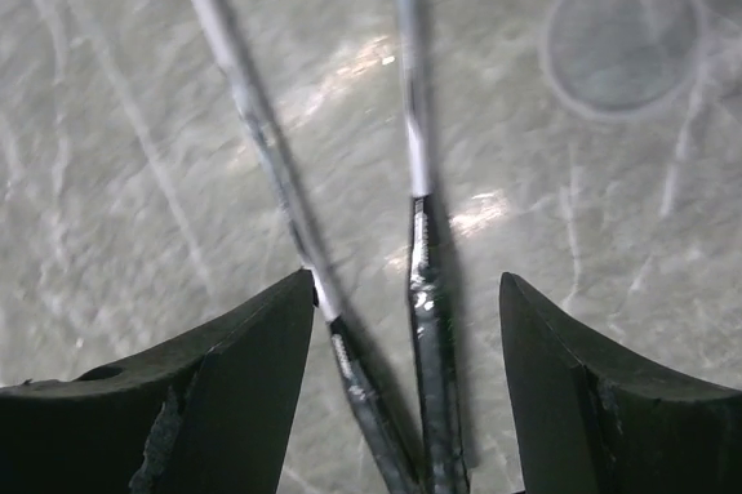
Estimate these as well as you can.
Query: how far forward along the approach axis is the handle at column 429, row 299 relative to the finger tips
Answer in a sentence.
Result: The axial distance from the jaws to the handle at column 429, row 299 is 6.0 cm.
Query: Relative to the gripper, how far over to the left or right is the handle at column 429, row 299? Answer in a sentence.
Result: Centering the tool tip on the handle at column 429, row 299 calls for a sideways translation of 0.8 cm to the right.
